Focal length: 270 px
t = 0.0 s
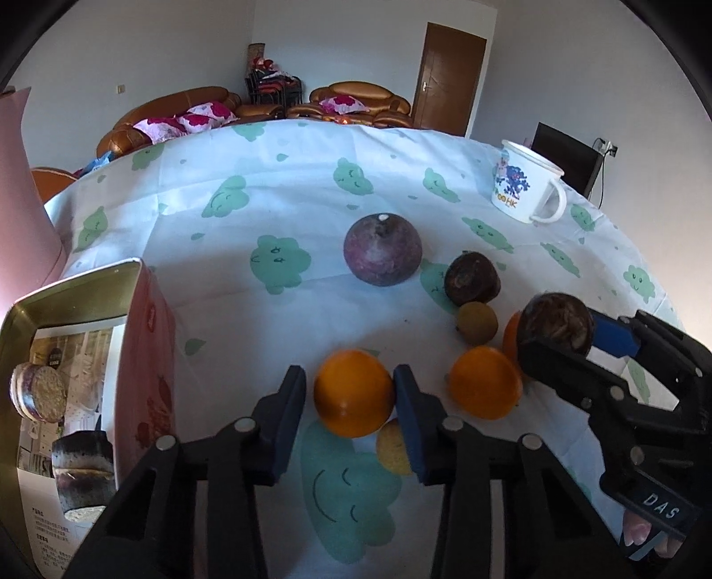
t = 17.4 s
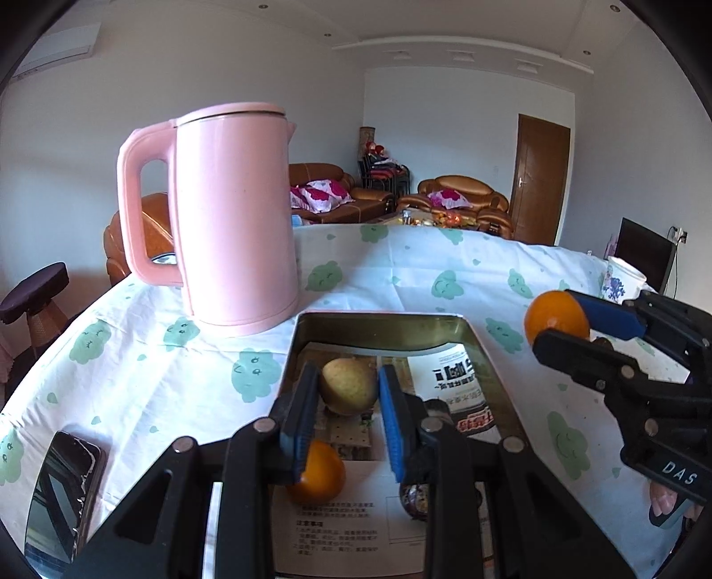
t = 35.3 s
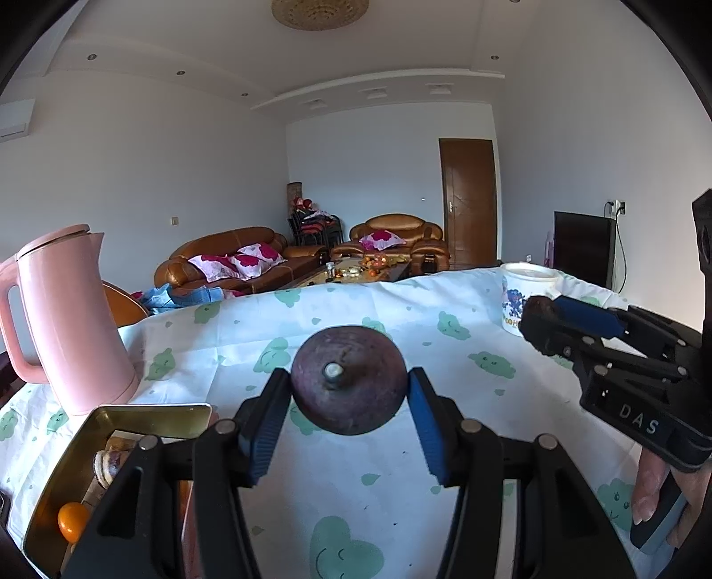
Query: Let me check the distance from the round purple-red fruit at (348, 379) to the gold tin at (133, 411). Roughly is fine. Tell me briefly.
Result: My estimate is 0.23m.
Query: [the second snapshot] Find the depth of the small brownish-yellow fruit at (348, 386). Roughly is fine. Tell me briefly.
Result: 0.11m from the camera.
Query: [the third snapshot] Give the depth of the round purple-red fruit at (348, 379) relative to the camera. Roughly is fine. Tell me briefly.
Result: Roughly 0.10m from the viewpoint.
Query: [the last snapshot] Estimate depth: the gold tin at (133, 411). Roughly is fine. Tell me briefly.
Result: The gold tin at (133, 411) sits about 0.18m away.
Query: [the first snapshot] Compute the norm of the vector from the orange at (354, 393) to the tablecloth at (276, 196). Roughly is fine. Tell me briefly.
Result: 0.23m
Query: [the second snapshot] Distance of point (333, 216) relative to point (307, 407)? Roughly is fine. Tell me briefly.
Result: 2.56m or so.
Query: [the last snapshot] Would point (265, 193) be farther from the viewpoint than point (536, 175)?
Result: Yes
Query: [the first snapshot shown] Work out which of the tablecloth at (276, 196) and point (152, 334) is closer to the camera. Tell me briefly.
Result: Point (152, 334) is closest.
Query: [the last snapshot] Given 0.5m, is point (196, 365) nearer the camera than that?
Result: Yes
